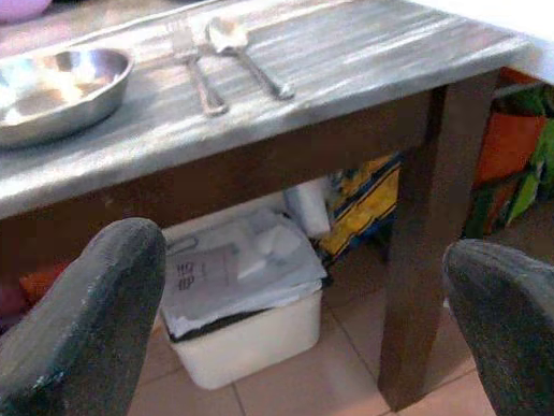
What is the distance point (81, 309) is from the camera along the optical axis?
0.212ft

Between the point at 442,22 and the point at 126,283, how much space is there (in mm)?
461

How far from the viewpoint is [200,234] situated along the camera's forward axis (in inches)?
36.32

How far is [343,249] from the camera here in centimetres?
101.1

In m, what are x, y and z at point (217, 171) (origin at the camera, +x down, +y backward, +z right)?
(-0.028, -0.341, -0.046)

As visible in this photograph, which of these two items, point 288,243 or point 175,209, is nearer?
point 175,209

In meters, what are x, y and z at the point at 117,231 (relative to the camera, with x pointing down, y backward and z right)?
(0.005, -0.088, -0.032)

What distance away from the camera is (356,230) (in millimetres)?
954

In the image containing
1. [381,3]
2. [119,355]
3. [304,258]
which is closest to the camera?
[119,355]

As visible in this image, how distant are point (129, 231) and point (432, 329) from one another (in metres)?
0.693

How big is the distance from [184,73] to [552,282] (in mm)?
392

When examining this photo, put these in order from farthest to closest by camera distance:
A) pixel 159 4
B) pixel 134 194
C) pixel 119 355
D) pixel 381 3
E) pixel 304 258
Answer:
1. pixel 304 258
2. pixel 159 4
3. pixel 381 3
4. pixel 134 194
5. pixel 119 355

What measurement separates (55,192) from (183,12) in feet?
1.306

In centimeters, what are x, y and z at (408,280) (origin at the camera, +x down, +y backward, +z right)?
(10.3, -61.5, 18.6)

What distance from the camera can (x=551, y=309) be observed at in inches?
2.69

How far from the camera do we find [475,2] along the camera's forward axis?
19.13 inches

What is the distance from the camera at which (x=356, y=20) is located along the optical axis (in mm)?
475

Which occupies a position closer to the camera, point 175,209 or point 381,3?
point 175,209

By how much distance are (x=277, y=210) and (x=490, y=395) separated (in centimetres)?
89.1

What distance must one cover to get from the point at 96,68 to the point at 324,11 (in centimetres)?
27.3

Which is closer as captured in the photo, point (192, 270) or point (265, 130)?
point (265, 130)

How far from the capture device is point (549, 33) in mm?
403

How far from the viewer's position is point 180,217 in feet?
1.165
